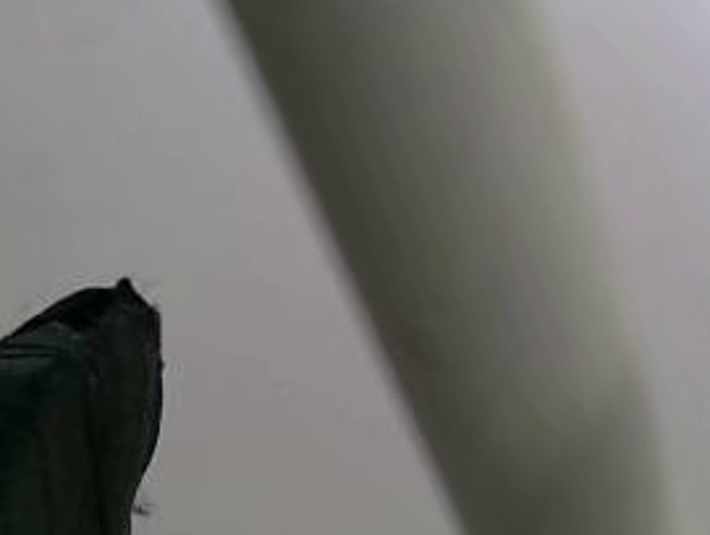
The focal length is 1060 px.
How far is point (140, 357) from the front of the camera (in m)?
0.10

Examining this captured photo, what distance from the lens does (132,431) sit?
98 millimetres

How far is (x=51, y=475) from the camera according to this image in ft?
0.26

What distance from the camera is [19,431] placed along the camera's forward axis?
77 mm
